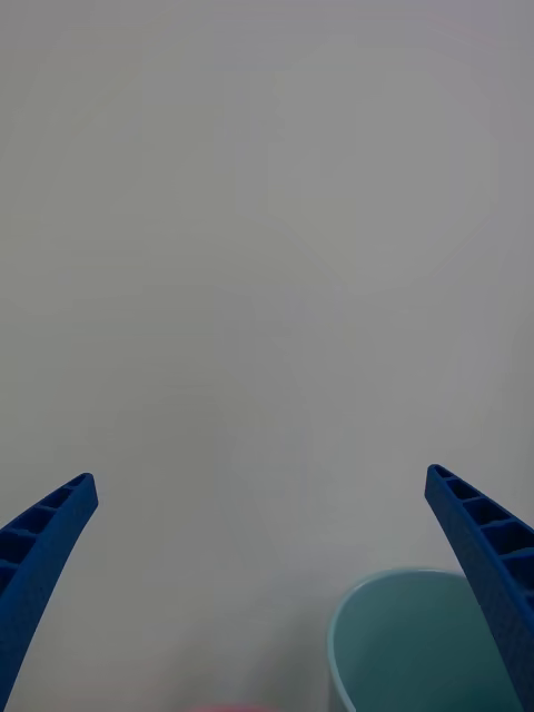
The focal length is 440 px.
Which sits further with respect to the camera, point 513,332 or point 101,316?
point 513,332

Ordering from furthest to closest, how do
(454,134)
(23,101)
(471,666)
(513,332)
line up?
(513,332) → (454,134) → (471,666) → (23,101)

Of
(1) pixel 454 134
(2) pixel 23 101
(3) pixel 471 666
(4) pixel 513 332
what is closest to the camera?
(2) pixel 23 101

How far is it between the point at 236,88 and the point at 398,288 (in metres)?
0.206

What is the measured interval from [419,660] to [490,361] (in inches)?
11.55

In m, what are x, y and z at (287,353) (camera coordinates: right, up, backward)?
(0.017, 0.004, -0.349)

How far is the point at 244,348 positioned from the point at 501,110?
1.110 feet

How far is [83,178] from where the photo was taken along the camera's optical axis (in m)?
0.288

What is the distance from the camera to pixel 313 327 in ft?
1.167

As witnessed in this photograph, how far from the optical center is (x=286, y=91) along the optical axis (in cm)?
33.8

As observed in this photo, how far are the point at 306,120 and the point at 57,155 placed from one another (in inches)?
7.39

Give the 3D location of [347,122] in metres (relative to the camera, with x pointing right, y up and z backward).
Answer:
(0.067, 0.193, -0.356)

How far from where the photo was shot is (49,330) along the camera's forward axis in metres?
0.283

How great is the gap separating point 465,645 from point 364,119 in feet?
1.369

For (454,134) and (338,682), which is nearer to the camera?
(338,682)

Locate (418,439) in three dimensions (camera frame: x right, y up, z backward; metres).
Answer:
(0.149, -0.079, -0.424)

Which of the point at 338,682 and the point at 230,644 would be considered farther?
the point at 230,644

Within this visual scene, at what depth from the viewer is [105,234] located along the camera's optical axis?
294 millimetres

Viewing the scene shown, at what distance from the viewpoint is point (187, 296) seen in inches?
12.38

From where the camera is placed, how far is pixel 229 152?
1.062 feet

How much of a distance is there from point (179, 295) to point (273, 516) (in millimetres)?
185

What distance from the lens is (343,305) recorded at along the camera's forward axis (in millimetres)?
363

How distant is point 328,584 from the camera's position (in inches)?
14.83
